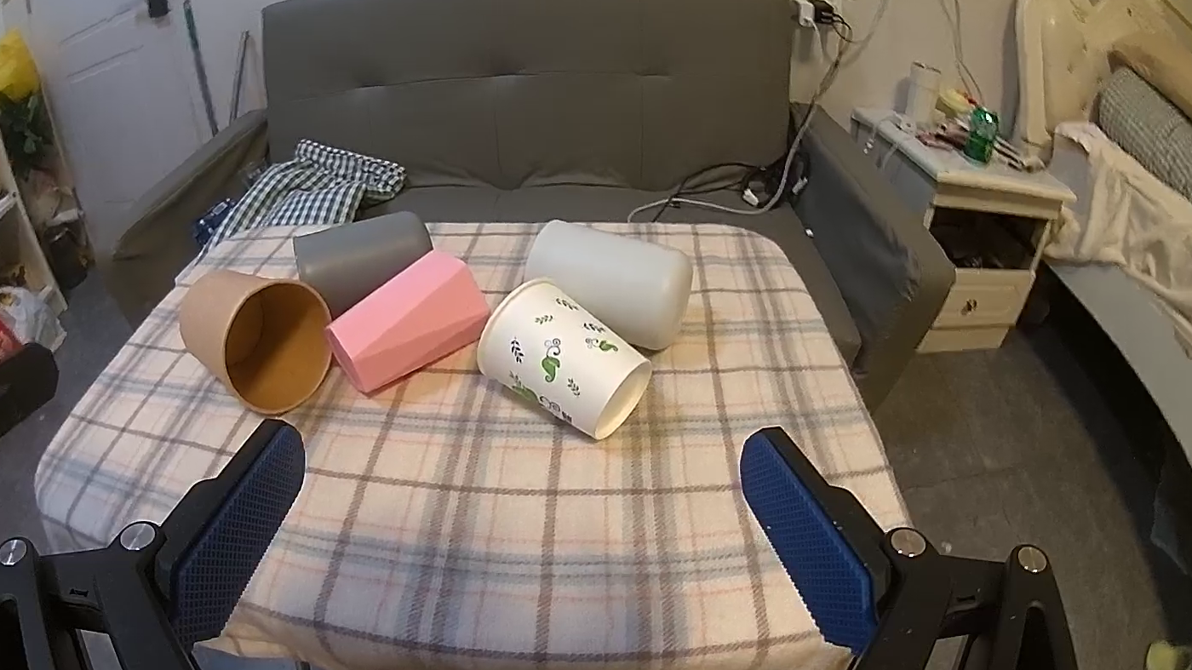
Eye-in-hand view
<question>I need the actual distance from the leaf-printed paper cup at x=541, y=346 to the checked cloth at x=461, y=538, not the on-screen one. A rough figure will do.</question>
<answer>roughly 4 in</answer>
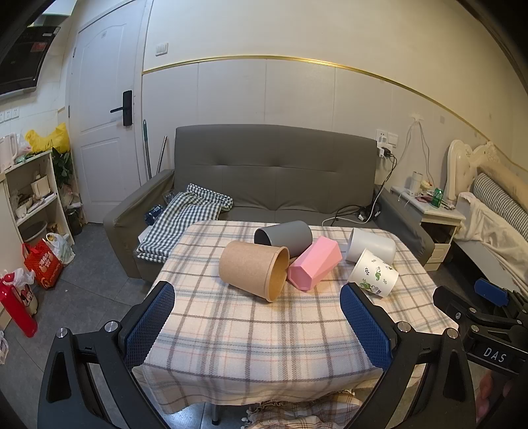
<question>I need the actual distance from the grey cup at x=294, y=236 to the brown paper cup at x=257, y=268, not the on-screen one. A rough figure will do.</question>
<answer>roughly 5 in</answer>
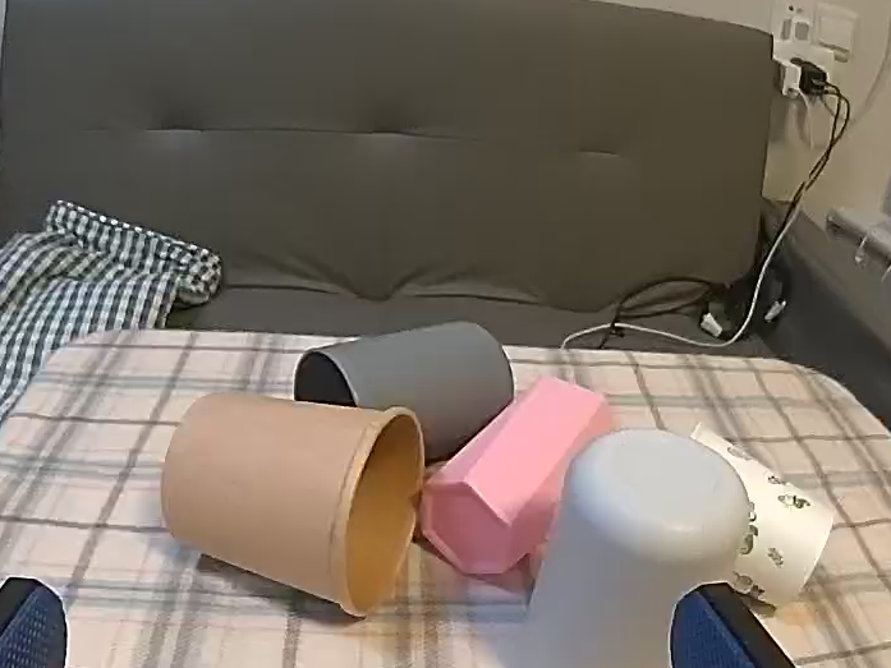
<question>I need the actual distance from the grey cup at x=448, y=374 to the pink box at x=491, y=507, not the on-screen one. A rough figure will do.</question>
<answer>roughly 4 in</answer>
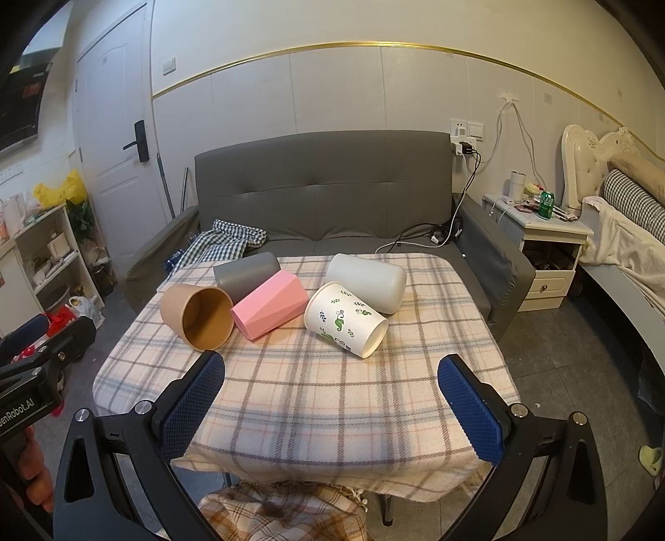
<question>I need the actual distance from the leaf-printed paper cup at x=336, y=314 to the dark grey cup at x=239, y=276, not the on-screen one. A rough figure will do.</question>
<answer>roughly 7 in</answer>
